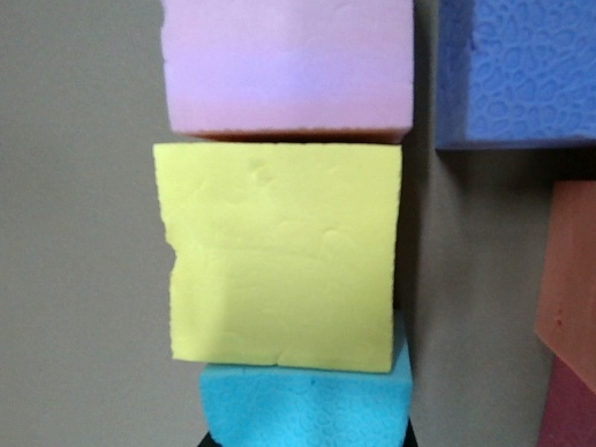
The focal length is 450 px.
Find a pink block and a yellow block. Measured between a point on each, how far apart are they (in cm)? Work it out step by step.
Pink block: at (263, 67), depth ≈ 10.5 cm
Yellow block: at (281, 229), depth ≈ 11.3 cm
Gap across the image ≈ 3.8 cm
Depth gap = 11.3 - 10.5 = 0.8 cm
Total distance = sqrt(gap across the image^2 + depth gap^2) = sqrt(3.8^2 + 0.8^2) = 3.9 cm
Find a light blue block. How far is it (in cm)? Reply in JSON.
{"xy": [311, 439], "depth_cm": 12.4}
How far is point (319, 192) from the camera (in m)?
0.110
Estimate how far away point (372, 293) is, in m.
0.114
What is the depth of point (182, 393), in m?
0.193
